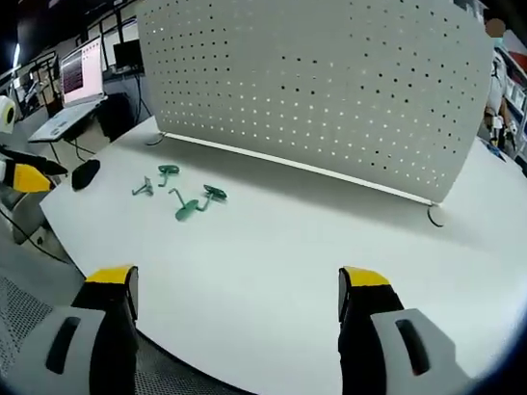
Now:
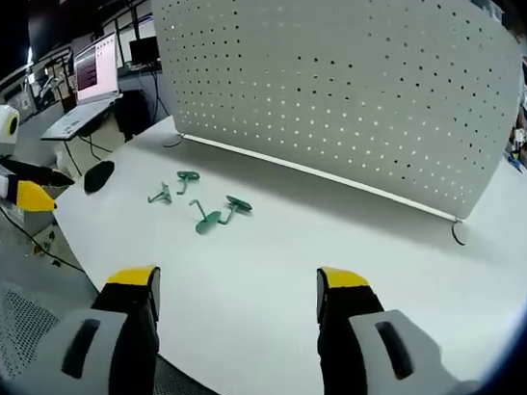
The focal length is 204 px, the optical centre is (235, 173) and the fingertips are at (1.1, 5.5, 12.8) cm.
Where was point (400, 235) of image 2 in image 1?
[377, 220]
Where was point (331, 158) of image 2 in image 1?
[314, 151]
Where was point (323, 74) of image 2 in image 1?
[305, 73]
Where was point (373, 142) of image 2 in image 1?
[354, 134]
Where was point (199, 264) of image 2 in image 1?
[179, 249]
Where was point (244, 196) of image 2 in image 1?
[221, 186]
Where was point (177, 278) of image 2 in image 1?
[160, 266]
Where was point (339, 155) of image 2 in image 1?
[322, 148]
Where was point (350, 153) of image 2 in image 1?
[331, 146]
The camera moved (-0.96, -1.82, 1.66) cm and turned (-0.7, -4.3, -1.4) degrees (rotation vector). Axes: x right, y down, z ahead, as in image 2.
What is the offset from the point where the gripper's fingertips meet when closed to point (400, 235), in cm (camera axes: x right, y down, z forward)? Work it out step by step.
In image 1: (377, 220)
Lens distortion: too large to triangulate
Depth ≈ 23.0 cm
Right of the camera ≈ 25.6 cm
Down from the camera ≈ 9.6 cm
From the fingertips = (right, down, depth) - fingertips = (25.6, 9.6, 23.0) - (1.1, 5.5, 12.8) = (24.5, 4.1, 10.2) cm
Between the fingers? no
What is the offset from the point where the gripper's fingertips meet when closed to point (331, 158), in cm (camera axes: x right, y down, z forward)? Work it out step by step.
In image 1: (314, 151)
Lens distortion: small
Corrected for the turn = (314, 151) rotated by (0.7, 4.3, 1.4) degrees = (333, 150)
Parallax in y = 150 - 158 = -8 px, too small to triangulate
Depth ≈ 32.5 cm
Right of the camera ≈ 16.6 cm
Down from the camera ≈ -2.7 cm
From the fingertips = (right, down, depth) - fingertips = (16.6, -2.7, 32.5) - (1.1, 5.5, 12.8) = (15.5, -8.2, 19.7) cm
Between the fingers? no
